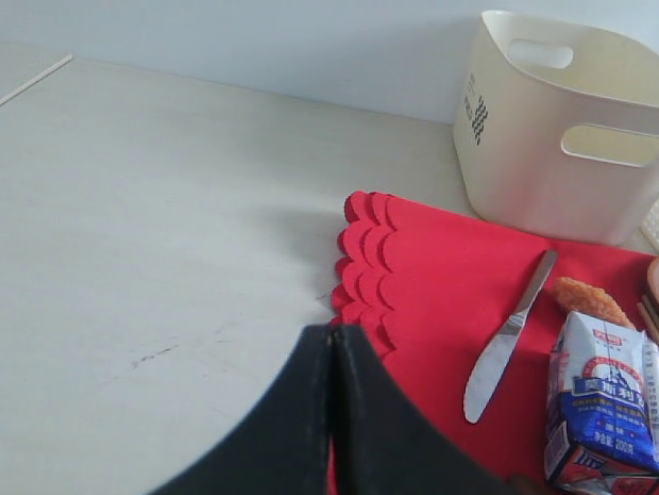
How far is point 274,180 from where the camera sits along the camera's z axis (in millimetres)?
510

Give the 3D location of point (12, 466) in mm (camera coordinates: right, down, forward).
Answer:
(-159, 110, 271)

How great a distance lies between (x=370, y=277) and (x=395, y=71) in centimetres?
33.9

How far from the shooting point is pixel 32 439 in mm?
283

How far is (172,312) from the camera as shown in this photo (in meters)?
0.361

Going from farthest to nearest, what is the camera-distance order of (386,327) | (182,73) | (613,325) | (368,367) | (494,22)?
(182,73) → (494,22) → (386,327) → (613,325) → (368,367)

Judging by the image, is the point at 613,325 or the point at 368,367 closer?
the point at 368,367

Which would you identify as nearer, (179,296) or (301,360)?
(301,360)

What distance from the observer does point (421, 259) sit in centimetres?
42.6

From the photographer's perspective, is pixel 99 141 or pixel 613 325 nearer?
pixel 613 325

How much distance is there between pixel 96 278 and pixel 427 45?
1.483 feet

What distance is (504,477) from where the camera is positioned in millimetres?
295

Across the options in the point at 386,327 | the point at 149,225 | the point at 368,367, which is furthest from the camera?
the point at 149,225

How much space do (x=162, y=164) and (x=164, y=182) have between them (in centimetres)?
3.2

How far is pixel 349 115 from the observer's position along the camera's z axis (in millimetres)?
653

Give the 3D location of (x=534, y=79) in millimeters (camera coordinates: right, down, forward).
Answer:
(160, -131, 406)

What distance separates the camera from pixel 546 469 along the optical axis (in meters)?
0.293

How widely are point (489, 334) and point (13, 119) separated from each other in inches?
19.45

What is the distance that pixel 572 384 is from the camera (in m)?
0.291

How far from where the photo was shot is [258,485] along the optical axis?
0.061 m

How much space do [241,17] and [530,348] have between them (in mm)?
488

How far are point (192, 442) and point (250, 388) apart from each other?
45 millimetres

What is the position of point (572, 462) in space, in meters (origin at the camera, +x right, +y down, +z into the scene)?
(0.122, 0.107, 0.269)
